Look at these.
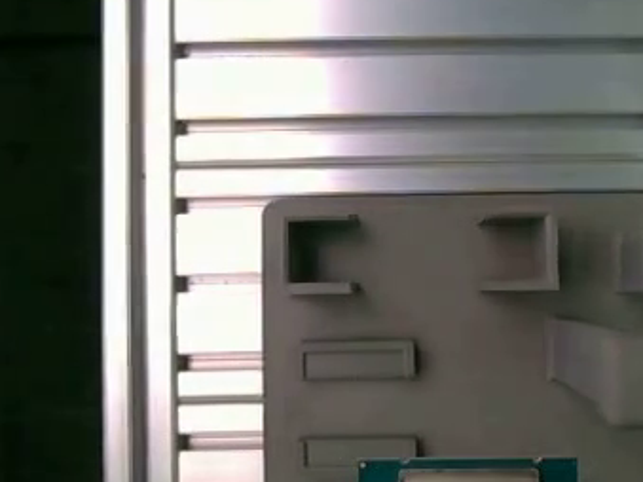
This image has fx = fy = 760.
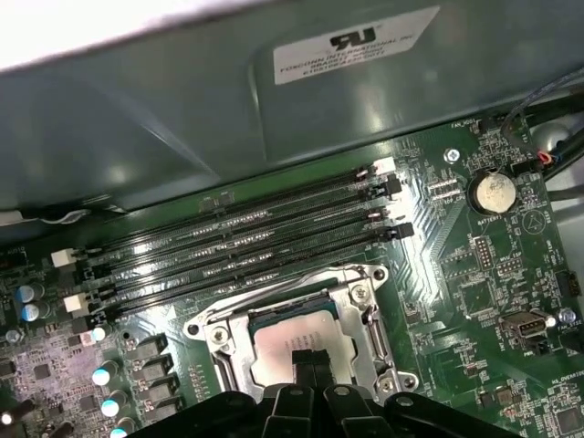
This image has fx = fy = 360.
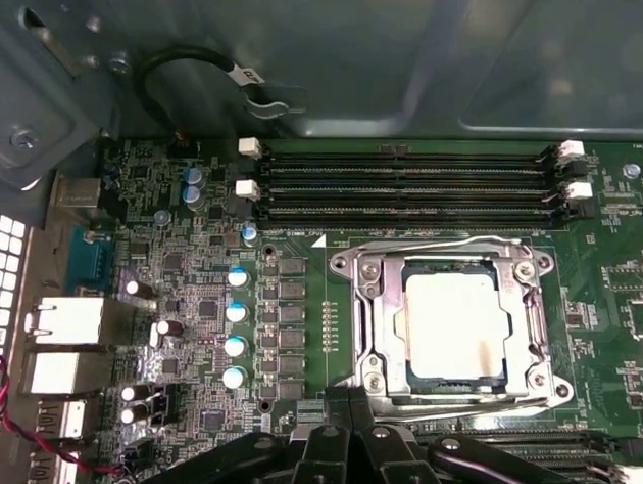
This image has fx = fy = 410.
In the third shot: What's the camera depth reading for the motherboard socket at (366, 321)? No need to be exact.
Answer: About 17 cm
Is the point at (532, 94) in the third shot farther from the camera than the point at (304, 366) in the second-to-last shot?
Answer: Yep
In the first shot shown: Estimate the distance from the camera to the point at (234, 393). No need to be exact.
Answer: About 39 cm
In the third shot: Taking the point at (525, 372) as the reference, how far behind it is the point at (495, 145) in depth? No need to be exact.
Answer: About 3 cm
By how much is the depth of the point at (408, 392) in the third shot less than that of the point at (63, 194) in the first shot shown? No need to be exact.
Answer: 111 cm
